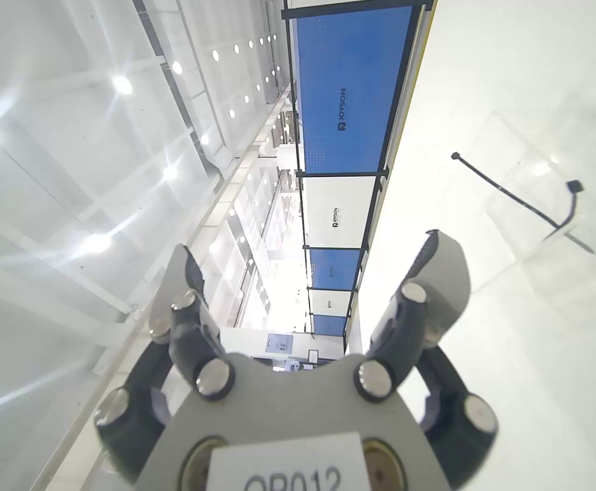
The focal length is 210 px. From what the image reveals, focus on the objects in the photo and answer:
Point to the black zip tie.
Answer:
(508, 192)

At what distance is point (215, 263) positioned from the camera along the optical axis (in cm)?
419.0

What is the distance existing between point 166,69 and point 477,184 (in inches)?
180.98

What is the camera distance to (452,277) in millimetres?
81

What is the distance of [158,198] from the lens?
10.541ft

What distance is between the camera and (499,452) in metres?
0.176

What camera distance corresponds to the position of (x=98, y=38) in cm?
242.1

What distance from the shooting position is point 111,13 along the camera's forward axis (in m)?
2.511

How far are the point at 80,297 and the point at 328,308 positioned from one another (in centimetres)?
377.9

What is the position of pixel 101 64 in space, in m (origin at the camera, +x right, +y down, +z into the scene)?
(-2.534, -2.009, 2.483)

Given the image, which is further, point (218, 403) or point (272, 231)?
point (272, 231)

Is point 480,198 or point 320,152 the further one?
point 320,152

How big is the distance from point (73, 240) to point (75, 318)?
917mm

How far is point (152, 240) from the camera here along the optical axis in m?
3.187

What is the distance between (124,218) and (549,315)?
148.53 inches

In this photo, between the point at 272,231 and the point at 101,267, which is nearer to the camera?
the point at 101,267

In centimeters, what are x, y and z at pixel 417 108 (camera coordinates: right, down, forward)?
(18.5, -21.4, 36.2)

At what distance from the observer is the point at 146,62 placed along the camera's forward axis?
2.951 meters
